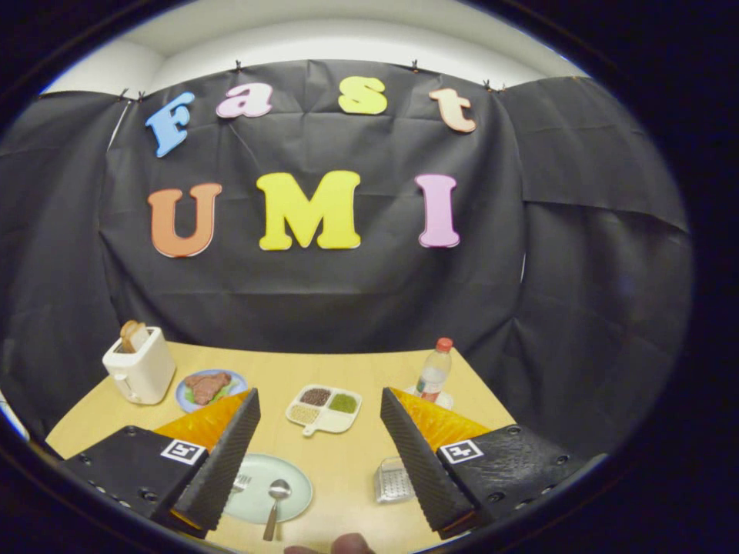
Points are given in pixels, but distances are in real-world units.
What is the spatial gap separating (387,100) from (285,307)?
1.020 metres

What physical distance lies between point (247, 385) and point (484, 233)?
1.007 meters

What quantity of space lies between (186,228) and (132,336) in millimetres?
495

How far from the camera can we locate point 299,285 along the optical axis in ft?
2.685

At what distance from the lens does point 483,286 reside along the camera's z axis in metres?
0.930

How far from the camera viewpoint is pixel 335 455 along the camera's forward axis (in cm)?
35.4

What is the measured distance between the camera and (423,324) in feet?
3.096

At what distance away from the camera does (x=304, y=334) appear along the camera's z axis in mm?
851

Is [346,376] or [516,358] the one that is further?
[516,358]

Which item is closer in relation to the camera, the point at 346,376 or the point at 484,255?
the point at 346,376

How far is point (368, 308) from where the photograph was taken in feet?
2.891

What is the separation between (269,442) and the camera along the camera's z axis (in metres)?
0.361

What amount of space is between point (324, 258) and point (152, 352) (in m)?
0.626

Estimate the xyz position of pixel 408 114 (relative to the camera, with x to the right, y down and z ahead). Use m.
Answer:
(0.192, -0.741, 0.774)

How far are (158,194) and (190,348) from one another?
677 millimetres

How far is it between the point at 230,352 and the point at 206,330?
0.173 meters

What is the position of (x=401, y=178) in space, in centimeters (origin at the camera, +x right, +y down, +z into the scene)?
(12.7, -40.5, 82.4)

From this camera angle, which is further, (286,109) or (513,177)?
(513,177)

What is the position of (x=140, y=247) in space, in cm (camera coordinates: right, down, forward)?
(-85.4, -14.1, 63.0)

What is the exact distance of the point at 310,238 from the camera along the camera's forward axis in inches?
31.54

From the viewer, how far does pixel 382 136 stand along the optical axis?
781mm
